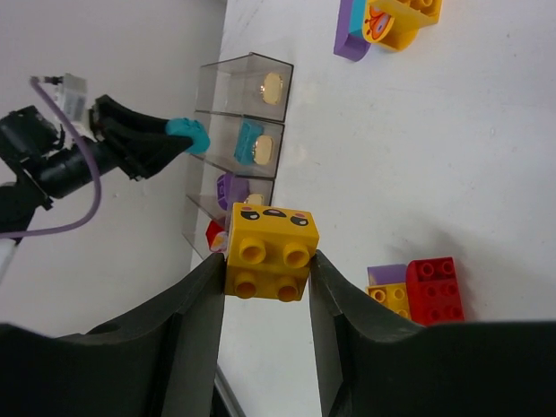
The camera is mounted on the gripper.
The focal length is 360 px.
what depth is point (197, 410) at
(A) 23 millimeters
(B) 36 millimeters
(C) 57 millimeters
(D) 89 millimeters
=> D
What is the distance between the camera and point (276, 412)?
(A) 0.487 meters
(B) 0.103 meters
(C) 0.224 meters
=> A
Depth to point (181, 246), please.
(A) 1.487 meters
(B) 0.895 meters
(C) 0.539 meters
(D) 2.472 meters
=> B
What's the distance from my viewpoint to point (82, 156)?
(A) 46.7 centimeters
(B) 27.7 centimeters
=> A
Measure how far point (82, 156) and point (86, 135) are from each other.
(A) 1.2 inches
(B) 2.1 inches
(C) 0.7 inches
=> A
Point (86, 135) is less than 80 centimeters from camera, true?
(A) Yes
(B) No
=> A
